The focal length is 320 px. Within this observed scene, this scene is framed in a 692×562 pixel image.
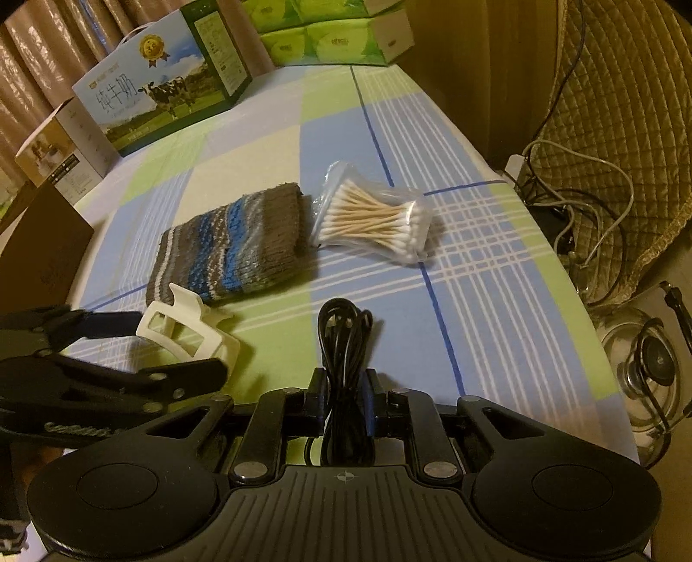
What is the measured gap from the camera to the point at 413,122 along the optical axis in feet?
0.95

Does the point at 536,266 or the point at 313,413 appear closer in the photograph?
the point at 313,413

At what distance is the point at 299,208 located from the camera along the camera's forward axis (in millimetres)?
239

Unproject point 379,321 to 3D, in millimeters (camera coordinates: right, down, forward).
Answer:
(21, 14, 195)

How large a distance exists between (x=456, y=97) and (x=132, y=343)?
74.8 centimetres

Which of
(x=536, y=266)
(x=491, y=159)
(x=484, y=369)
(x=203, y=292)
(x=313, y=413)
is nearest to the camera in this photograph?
(x=313, y=413)

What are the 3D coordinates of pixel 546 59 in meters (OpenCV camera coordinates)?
(0.478, -0.569, 0.495)

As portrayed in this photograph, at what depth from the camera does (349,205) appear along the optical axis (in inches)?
8.71

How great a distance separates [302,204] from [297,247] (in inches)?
2.00

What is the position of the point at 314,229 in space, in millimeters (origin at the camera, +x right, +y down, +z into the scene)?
(-22, -50, 232)

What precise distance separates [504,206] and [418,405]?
0.19 metres

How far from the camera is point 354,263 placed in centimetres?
22.1

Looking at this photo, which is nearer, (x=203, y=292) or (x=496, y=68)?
(x=203, y=292)

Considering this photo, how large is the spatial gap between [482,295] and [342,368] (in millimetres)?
101

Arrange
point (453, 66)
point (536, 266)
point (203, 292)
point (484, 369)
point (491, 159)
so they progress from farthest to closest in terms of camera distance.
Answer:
point (491, 159), point (453, 66), point (203, 292), point (536, 266), point (484, 369)

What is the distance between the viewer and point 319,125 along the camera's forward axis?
32.9 cm

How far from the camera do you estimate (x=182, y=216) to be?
30.9 centimetres

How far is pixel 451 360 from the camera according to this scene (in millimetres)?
171

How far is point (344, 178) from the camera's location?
234mm

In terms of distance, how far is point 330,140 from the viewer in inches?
12.01

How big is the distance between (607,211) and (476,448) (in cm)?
68.1

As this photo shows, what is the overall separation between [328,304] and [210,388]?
79 mm
